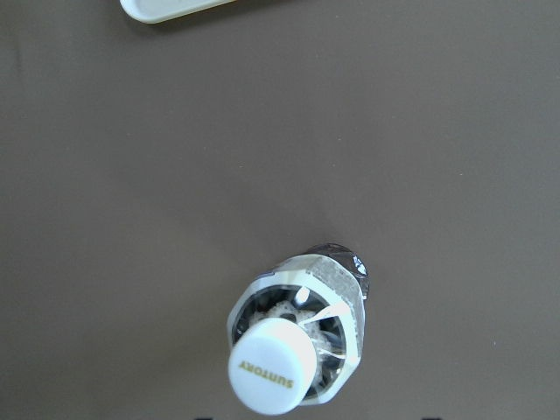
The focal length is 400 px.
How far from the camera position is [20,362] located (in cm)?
41.9

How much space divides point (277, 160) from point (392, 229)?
0.378 ft

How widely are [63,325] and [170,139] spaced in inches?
8.55

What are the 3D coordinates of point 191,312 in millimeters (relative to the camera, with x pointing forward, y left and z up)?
(376, 84, -97)

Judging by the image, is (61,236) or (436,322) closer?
(436,322)

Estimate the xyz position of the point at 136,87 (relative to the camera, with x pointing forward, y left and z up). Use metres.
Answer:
(0.393, 0.140, 0.118)

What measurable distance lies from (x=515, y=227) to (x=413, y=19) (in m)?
0.19

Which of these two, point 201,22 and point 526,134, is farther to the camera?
point 201,22

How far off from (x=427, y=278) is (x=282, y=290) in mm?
189

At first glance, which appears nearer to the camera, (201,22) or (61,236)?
(201,22)

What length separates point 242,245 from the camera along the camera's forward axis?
14.40 inches

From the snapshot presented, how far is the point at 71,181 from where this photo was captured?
408mm

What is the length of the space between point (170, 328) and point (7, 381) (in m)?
0.20

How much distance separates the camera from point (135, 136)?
1.288ft

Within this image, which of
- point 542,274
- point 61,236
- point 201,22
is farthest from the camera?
point 61,236

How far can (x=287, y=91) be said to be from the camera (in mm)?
358

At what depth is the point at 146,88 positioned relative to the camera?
0.39 m

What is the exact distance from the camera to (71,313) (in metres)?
0.41

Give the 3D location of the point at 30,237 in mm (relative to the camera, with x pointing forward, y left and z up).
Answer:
(418, 260, -30)

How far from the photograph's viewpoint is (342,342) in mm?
176

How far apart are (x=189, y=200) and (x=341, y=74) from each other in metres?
0.18

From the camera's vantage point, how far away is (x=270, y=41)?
14.28 inches

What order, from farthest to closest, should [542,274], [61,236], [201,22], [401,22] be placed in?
[61,236]
[201,22]
[401,22]
[542,274]
